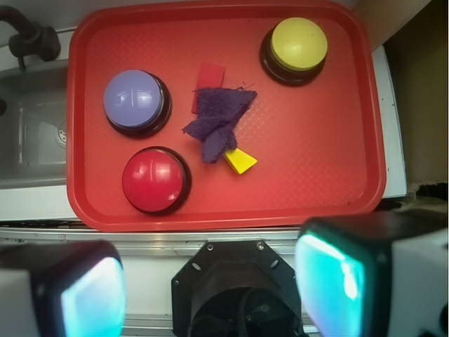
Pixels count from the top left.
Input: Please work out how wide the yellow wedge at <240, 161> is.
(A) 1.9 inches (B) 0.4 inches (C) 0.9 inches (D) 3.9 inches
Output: (C) 0.9 inches
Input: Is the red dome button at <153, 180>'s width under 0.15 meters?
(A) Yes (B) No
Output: (A) Yes
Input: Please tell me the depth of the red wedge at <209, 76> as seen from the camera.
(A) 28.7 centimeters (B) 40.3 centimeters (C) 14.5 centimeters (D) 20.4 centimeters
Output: (A) 28.7 centimeters
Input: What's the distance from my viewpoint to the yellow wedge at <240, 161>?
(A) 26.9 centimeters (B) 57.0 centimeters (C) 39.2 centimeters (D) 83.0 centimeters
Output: (A) 26.9 centimeters
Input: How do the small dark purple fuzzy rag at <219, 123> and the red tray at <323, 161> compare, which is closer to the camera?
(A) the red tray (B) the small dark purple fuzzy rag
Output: (B) the small dark purple fuzzy rag
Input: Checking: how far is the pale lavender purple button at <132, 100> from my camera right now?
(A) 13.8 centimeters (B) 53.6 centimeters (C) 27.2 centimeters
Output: (C) 27.2 centimeters
